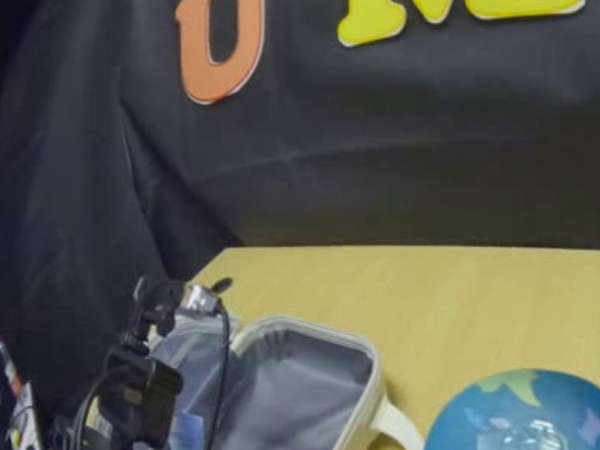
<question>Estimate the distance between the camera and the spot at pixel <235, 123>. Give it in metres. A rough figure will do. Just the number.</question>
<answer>0.96</answer>
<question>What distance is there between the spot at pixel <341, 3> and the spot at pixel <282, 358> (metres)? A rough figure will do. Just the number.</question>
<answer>0.58</answer>
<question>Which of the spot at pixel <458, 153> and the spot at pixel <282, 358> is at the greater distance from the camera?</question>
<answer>spot at pixel <458, 153></answer>
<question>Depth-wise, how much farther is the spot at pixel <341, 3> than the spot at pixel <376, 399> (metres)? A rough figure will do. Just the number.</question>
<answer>0.28</answer>
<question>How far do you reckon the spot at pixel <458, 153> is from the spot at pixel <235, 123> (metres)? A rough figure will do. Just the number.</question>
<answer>0.45</answer>
